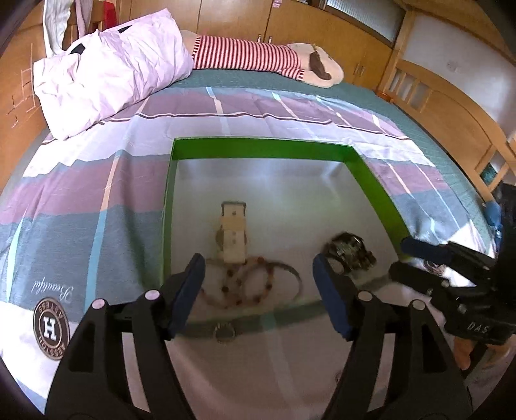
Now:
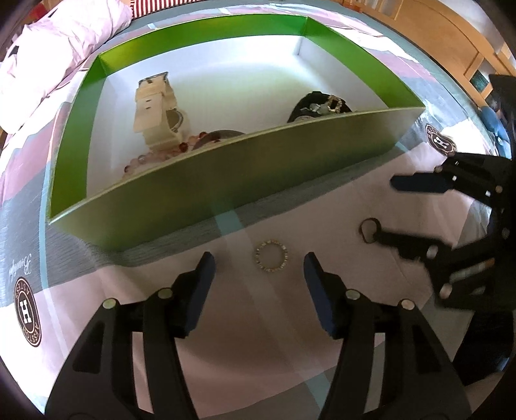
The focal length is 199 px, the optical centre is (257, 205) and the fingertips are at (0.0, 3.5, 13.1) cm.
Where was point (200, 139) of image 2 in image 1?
[259, 262]
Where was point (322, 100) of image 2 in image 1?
[347, 239]
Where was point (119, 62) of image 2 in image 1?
[192, 152]
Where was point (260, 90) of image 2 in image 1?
[303, 218]
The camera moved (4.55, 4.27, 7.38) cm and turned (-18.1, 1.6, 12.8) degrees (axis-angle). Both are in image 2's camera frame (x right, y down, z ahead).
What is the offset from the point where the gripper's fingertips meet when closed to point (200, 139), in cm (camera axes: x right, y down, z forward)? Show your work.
Same point in image 1: (259, 262)
Lens distortion: small
Without the rotation = (259, 262) rotated by (18.1, -1.6, -12.8) degrees = (259, 197)
Shift in x = 259 - 200 = 59 px
Pixels from centre = 259 - 257 = 2 px
Depth = (focal length × move right - pixels from centre × move ahead) / shift = (199 × 4.55 - 2 × 7.38) / 59 = (905.45 - 14.76) / 59 = 890.69 / 59 = 15.1 cm
Right of the camera ≈ -4.7 cm
Down from the camera ≈ -5.4 cm
Offset = (right, down, depth) - fingertips = (-4.7, -5.4, 15.1) - (0.0, 3.5, 13.1) = (-4.7, -8.9, 2.0) cm
If I closed now, would that point be between the fingertips? no
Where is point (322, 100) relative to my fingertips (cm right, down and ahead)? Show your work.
Same point in image 1: (347, 239)
Lens distortion: too large to triangulate
Depth by eye ≈ 16.0 cm
Right of the camera ≈ 6.0 cm
Down from the camera ≈ -9.8 cm
Offset = (right, down, depth) - fingertips = (6.0, -9.8, 16.0) - (0.0, 3.5, 13.1) = (6.0, -13.3, 2.9) cm
If I closed now, would that point be between the fingertips? no
